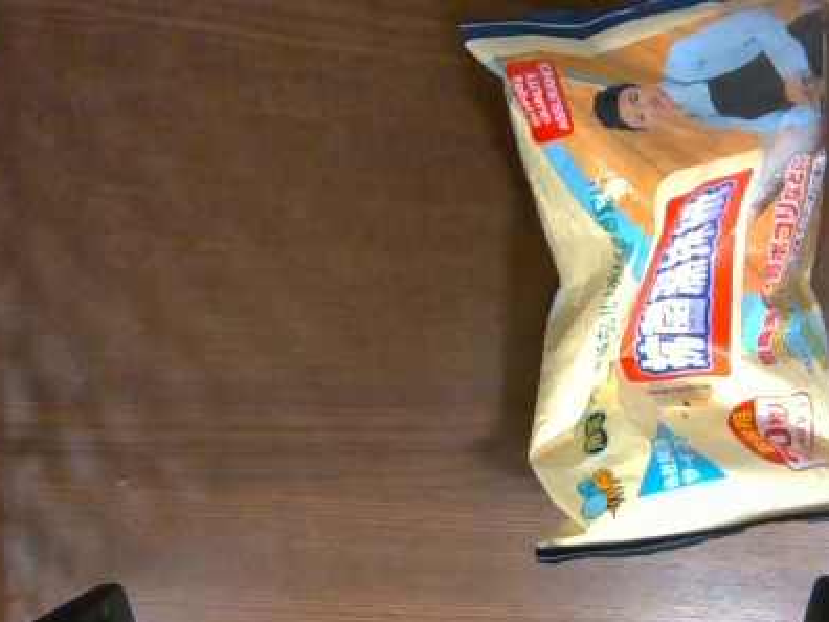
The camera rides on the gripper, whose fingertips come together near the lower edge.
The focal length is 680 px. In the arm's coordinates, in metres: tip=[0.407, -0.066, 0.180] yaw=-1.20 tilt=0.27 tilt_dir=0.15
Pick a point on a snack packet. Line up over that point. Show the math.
Snack packet: pixel (689, 447)
Where the gripper would land: (445, 371)
Offset right in the picture ~ 0.090 m
Offset up in the picture ~ -0.021 m
Picture right, in the arm's axes = (cos(yaw), sin(yaw)) = (cos(-1.20), sin(-1.20)) = (0.362, -0.932)
Picture up, in the arm's axes = (-sin(yaw), cos(yaw)) = (0.932, 0.362)
Move = offset right * picture right + offset up * picture up = 0.090 * (0.362, -0.932) + (-0.021) * (0.932, 0.362) = (0.013, -0.091) m
Target = tip + move = (0.407, -0.066) + (0.013, -0.091) = (0.420, -0.157) m
Length of the move = sqrt(0.013**2 + (-0.091)**2) = 0.092 m
Already lined up (within 0.02 m)? 0.092 >= 0.02, so no
